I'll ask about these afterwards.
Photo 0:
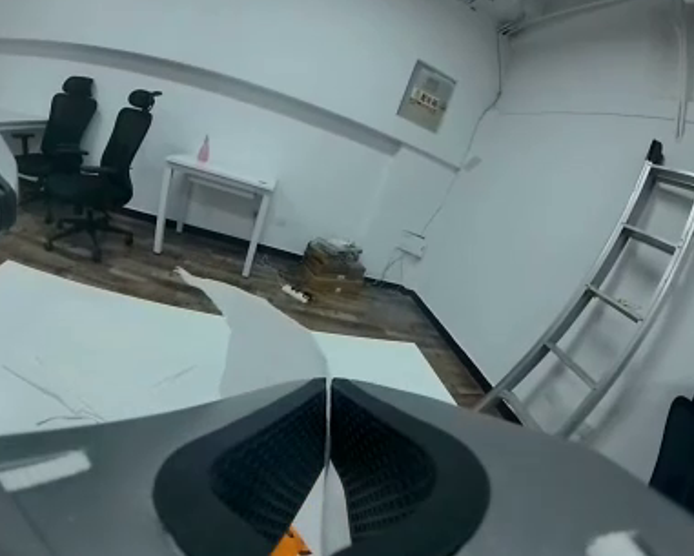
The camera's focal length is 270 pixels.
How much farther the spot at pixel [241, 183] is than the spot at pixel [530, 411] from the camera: 0.31 m.
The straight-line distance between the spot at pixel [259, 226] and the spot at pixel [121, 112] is 1.38 m.
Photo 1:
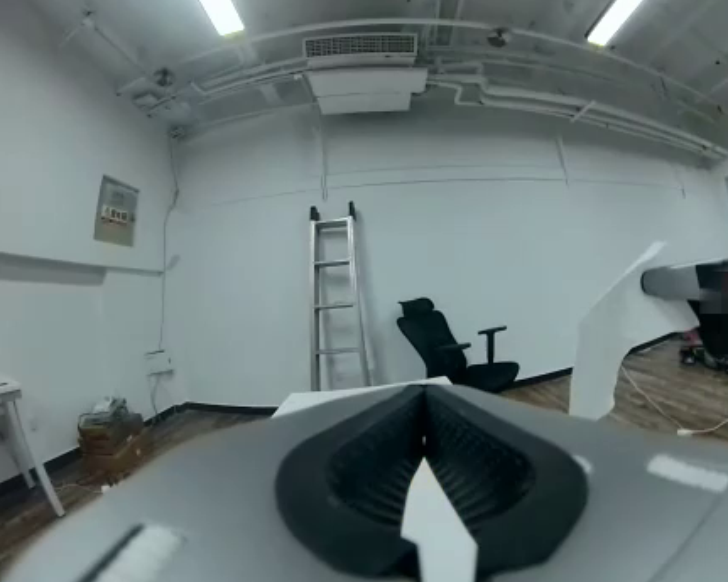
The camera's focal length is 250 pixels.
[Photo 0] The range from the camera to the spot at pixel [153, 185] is 2.00 m.
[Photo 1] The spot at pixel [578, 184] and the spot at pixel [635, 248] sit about 1.04 m from each other.
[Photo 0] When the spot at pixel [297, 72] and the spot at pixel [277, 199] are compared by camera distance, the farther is the spot at pixel [277, 199].
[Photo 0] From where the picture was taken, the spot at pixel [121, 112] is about 1.43 m away.
